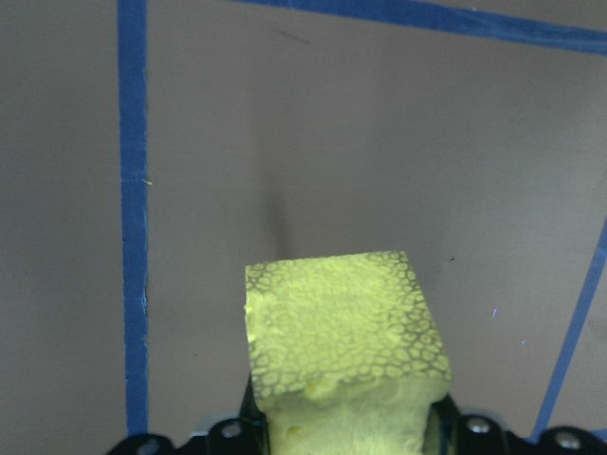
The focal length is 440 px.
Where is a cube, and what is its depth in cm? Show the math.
Pixel: (341, 342)
Edges: (249, 365), (443, 349)
Size in the image = sqrt((443 - 249)**2 + (365 - 349)**2) = 195 px
True size ~ 5.7 cm
Depth = focal length * true size / size in the image = 440 * 5.7 / 195 = 12.9 cm
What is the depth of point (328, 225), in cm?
20.5
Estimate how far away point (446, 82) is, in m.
0.193
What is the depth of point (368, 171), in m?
0.200
